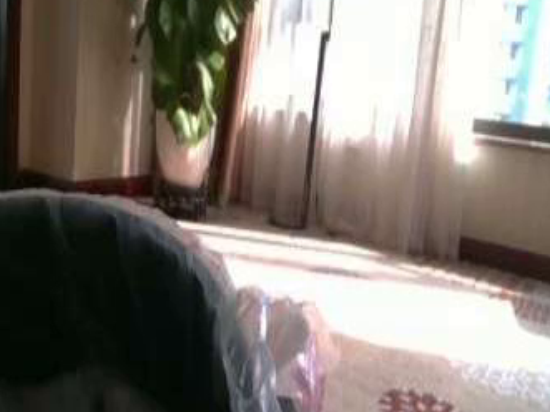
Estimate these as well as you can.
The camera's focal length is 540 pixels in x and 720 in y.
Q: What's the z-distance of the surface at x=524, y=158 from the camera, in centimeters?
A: Approximately 277.6 centimeters.
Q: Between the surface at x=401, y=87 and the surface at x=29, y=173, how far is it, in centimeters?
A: Around 207.3 centimeters.
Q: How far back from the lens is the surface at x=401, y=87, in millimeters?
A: It's 2902 millimeters away.
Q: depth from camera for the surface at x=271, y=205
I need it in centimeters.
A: It's about 336.5 centimeters away.
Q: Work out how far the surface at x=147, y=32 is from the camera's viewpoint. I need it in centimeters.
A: 296.7 centimeters from the camera.
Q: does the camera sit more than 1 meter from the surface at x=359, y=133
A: yes
